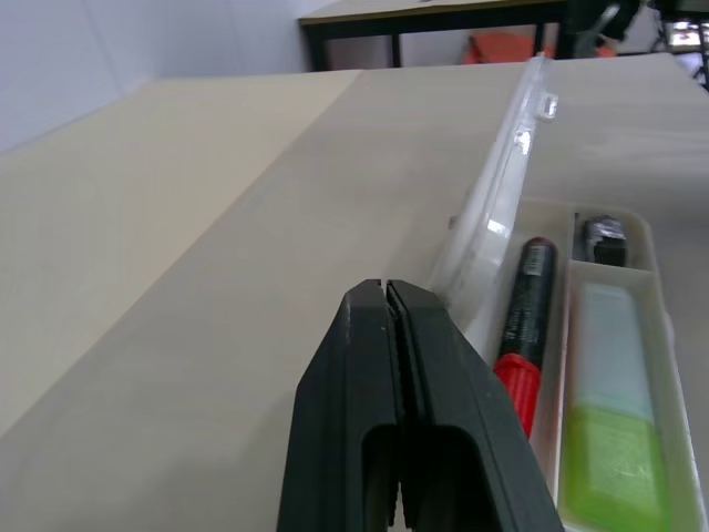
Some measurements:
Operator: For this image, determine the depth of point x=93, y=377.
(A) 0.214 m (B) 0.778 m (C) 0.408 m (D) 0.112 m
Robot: (A)
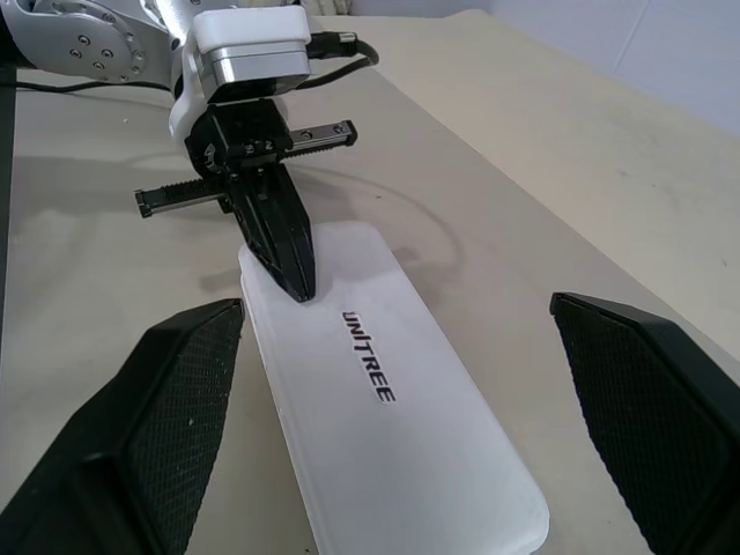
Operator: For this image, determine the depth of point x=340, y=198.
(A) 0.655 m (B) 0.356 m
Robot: (B)
